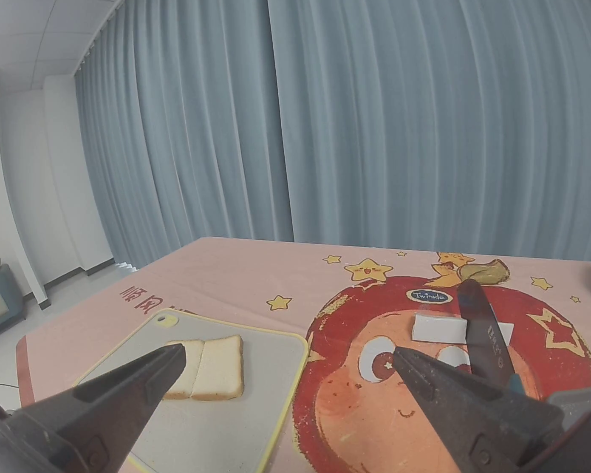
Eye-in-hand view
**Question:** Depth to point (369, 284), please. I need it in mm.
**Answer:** Around 338 millimeters.

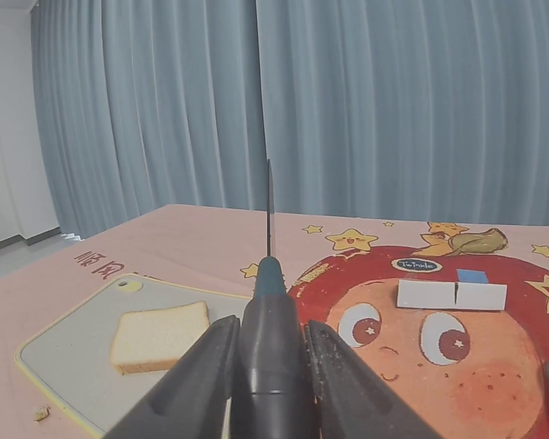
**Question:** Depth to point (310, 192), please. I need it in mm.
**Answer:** Around 1048 millimeters.

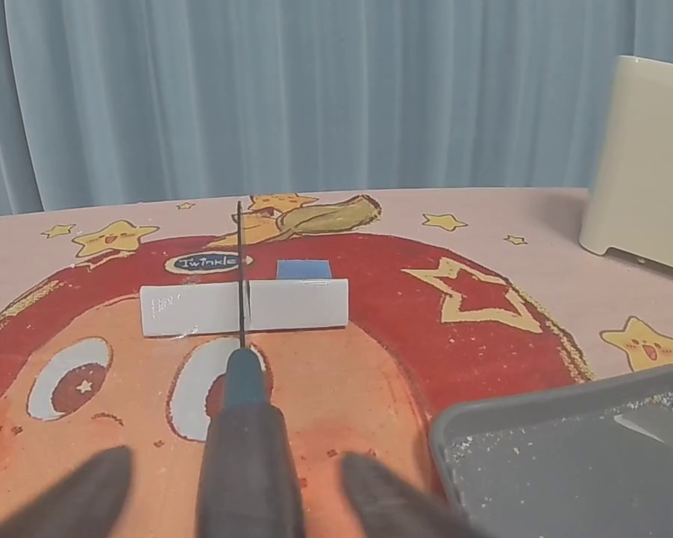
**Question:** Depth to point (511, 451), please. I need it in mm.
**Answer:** Around 142 millimeters.

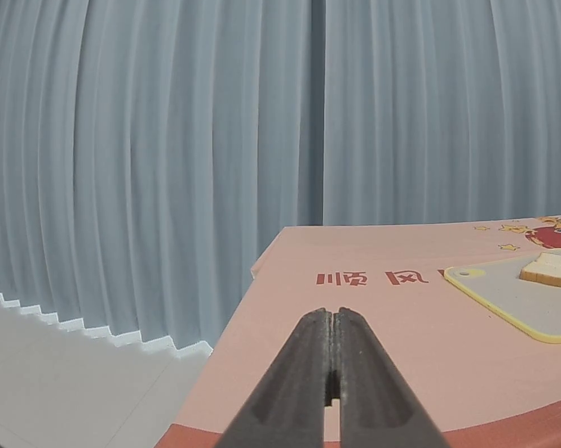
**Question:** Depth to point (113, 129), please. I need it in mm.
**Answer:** Around 1240 millimeters.

